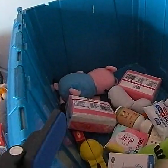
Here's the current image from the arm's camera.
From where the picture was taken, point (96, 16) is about 0.524 meters away.
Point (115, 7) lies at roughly 0.524 meters from the camera.
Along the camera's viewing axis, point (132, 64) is 0.661 meters out.
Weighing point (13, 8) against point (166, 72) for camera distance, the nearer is point (166, 72).
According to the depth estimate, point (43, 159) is 0.083 meters from the camera.
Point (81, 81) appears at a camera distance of 0.511 meters.
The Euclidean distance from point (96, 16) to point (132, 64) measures 0.236 meters.
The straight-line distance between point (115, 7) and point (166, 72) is 0.254 meters.
